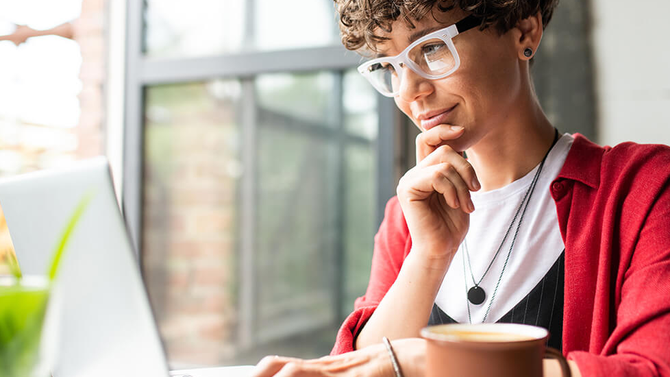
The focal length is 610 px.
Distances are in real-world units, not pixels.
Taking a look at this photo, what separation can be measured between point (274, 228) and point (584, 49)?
1.35 m

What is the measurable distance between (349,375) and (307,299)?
182 cm

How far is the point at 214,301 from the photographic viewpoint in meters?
2.64

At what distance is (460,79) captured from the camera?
106cm

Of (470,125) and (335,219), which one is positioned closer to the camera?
(470,125)

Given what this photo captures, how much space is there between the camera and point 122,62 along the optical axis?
2768 millimetres

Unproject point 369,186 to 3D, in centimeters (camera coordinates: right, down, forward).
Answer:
(13, -1, 237)

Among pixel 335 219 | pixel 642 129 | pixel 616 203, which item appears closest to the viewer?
pixel 616 203

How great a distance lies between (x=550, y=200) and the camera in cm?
113

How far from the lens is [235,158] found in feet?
8.66

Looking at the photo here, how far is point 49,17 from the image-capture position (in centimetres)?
263

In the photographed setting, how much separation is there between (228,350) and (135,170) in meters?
0.90

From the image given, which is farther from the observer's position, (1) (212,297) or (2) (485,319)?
(1) (212,297)

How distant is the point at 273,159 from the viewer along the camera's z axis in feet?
8.43

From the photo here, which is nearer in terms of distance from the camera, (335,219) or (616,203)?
(616,203)

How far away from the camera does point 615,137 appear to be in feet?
6.71

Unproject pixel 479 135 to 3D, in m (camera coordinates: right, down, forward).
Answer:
(0.26, -0.10, 1.12)

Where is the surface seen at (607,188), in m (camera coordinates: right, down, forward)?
(0.44, 0.00, 1.01)

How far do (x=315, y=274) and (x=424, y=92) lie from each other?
1.50 metres

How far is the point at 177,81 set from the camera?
267 centimetres

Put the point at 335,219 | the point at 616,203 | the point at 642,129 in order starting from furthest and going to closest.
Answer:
the point at 335,219, the point at 642,129, the point at 616,203

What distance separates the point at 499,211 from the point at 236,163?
1.64m

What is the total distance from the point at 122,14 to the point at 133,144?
1.98 feet
